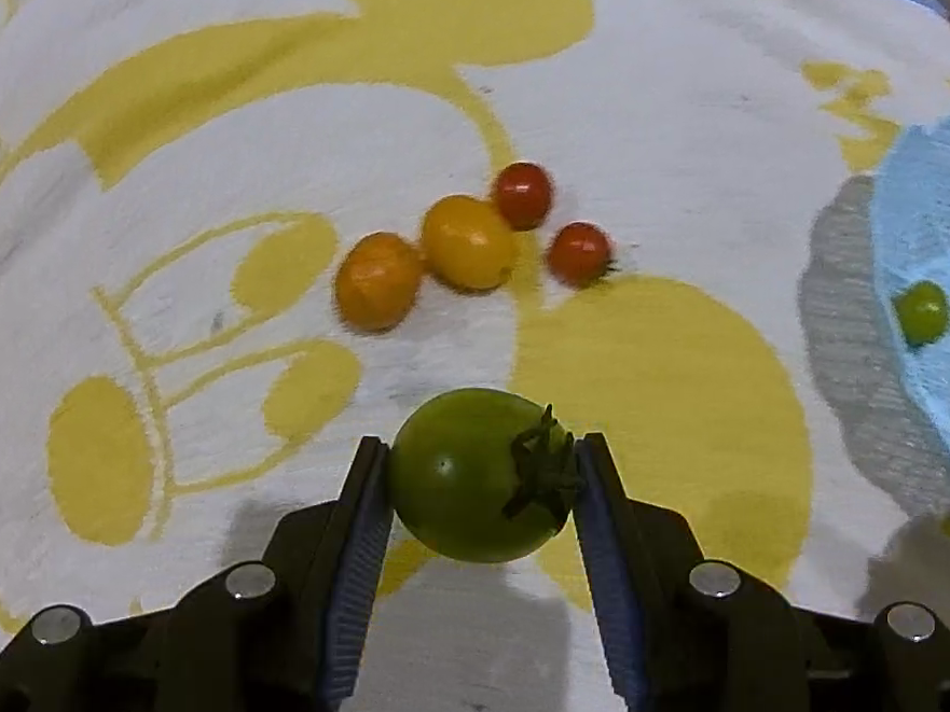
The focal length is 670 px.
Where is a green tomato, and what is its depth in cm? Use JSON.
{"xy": [479, 488], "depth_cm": 10.5}
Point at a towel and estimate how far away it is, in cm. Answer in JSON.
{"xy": [662, 92], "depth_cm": 34.3}
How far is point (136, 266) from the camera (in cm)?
28.3
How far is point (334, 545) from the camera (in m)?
0.087
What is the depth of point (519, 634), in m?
0.222
